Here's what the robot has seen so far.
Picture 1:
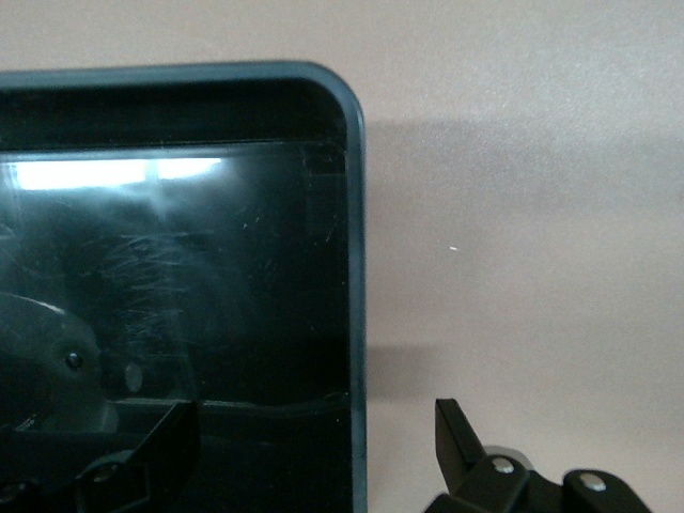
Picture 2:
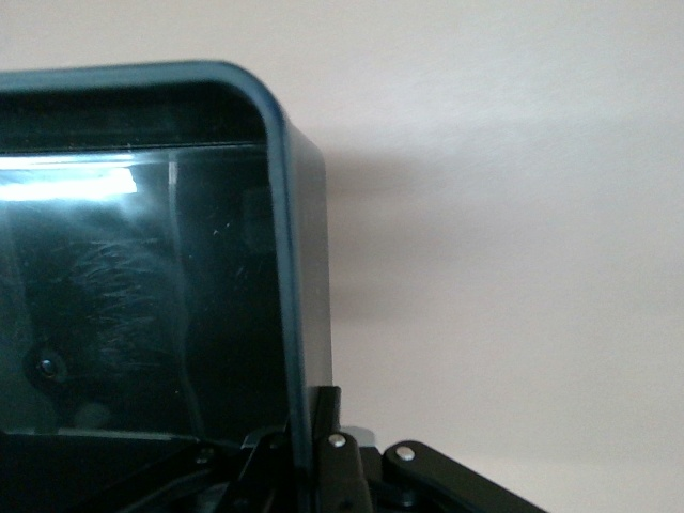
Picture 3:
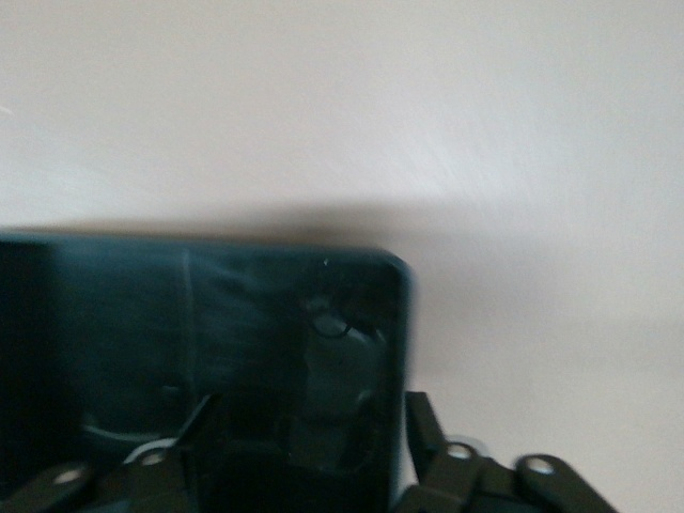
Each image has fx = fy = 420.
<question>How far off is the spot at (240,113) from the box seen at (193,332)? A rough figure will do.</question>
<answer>14 cm</answer>
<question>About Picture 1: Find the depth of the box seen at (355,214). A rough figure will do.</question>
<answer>18 cm</answer>
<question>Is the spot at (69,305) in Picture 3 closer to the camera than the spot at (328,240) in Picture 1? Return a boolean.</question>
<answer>false</answer>
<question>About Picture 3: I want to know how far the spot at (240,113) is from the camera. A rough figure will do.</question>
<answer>26 cm</answer>
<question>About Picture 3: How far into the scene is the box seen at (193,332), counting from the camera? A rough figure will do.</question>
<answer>26 cm</answer>
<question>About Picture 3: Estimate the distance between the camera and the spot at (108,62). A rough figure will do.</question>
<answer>27 cm</answer>
